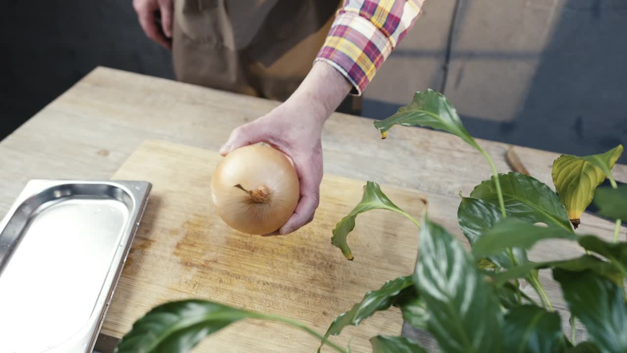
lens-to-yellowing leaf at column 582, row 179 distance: 23.0 in
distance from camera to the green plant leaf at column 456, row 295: 15.8 in
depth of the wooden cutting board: 31.1 in
